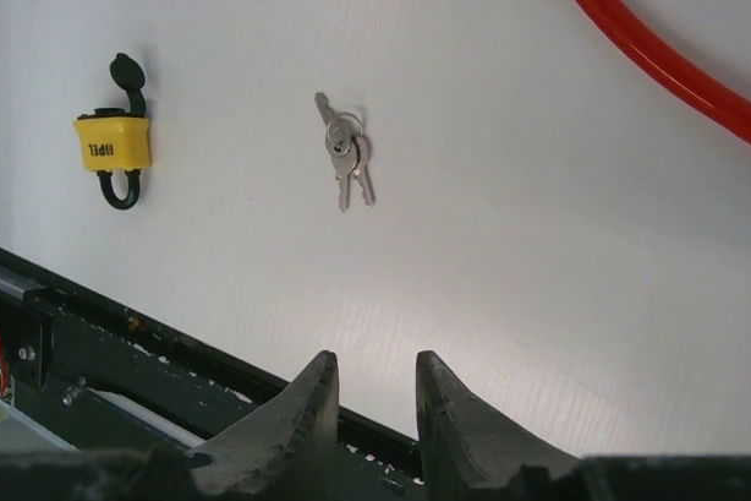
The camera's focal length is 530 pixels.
Prompt: I need to center on the padlock. Shift left or right?
Response: Left

Prompt: how far forward must the claw go to be level with the key at 360,172
Say it as you would aloud.
Response: One hundred fifty-nine millimetres

Prompt: does the gripper's pointing line pass within 30 millimetres of the key at 360,172
Answer yes or no.
Response: No

Prompt: how much further forward from fingertips to the padlock
Say it as you would aloud.
Response: Two hundred twenty-three millimetres

